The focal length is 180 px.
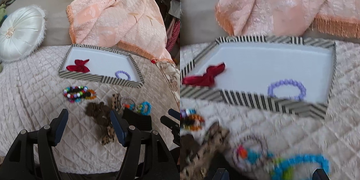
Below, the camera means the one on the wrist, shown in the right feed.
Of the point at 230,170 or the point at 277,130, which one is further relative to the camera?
the point at 277,130

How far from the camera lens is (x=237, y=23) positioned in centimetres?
55.3

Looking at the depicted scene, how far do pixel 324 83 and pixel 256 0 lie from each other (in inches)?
13.61

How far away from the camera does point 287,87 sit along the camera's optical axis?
0.34m

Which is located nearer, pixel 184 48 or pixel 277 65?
pixel 277 65

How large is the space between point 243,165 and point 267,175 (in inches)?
1.43

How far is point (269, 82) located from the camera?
0.36m

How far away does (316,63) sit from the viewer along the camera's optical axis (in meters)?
0.41

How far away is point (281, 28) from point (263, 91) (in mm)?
258

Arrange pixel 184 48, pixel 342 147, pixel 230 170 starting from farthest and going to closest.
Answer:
pixel 184 48 > pixel 342 147 > pixel 230 170

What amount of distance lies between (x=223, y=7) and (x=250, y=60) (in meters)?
0.22

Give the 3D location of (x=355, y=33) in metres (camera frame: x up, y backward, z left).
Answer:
(0.174, -0.465, -0.245)

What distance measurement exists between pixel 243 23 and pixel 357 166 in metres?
0.50

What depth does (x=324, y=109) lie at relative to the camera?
0.845 ft

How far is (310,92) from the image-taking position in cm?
32.5

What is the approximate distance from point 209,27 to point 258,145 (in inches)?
21.36

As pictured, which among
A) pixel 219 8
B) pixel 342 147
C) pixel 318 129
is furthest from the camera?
pixel 219 8

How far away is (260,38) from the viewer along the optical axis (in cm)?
47.6

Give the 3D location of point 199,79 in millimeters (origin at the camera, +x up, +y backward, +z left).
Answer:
(27, -363, 148)

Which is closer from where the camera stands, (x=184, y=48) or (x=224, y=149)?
(x=224, y=149)

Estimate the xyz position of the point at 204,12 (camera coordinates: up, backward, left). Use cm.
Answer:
(30.0, -59.7, 23.7)

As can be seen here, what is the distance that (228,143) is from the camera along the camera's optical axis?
10.21 inches

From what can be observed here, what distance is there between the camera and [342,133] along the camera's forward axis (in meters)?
0.25
